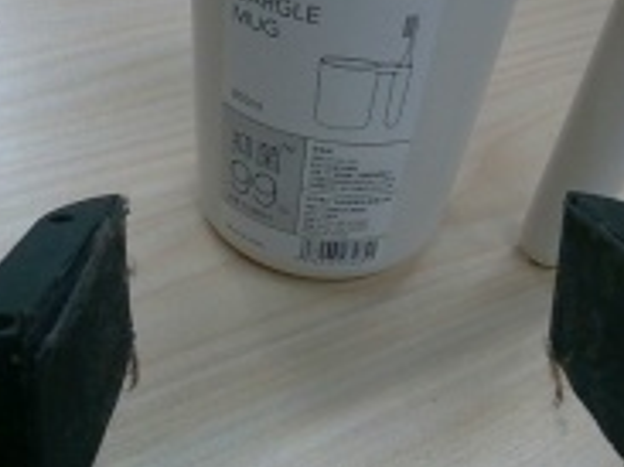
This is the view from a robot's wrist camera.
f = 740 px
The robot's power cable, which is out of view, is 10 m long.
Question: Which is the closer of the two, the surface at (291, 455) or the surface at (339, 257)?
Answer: The surface at (291, 455) is closer to the camera.

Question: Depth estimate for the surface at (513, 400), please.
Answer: Estimated at 17.3 cm.

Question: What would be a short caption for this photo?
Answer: Gripper approaching a labelled mug

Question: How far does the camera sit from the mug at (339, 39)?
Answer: Depth: 14.0 cm.

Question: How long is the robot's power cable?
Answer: 10 m

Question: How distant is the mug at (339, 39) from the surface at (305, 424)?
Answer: I get 8.1 cm.

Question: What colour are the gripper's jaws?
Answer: Black

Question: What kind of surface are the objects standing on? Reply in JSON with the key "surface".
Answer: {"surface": "light wood-grain tabletop"}

